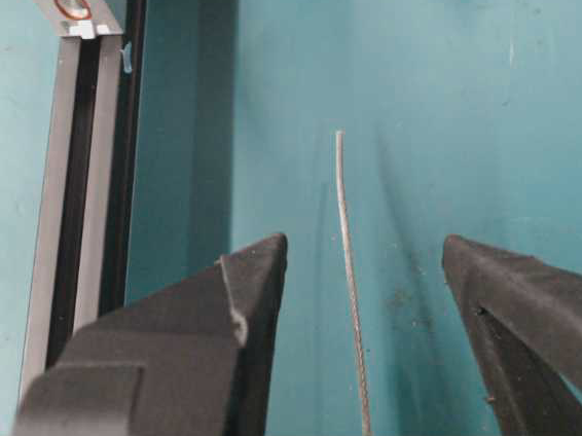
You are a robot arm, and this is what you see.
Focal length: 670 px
Input: How far is the spot at pixel (353, 210) to the spot at pixel (37, 28) in m? Format: JSON
Output: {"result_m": 0.13}
Input: Estimate the camera's range to the spot at pixel (444, 170). Give it in m. Format: JSON
Output: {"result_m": 0.22}
Input: Verify: the spot at pixel (229, 160) has smaller depth from the camera than the spot at pixel (410, 425). Format: JSON
Output: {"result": false}
Input: Could you work out the distance between the spot at pixel (410, 425) and the spot at pixel (229, 160) in m? Format: JSON
Output: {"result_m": 0.10}
Input: Measure the straight-line distance from the spot at pixel (444, 170) to the spot at pixel (75, 159). Give it in m. Format: JSON
Output: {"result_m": 0.11}
Input: Say which is nearer to the lens: the spot at pixel (37, 28) or the spot at pixel (75, 159). Format: JSON
Output: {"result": "spot at pixel (75, 159)"}
Input: What's the camera depth reading for the spot at pixel (353, 210) in m? Format: JSON
Output: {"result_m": 0.22}
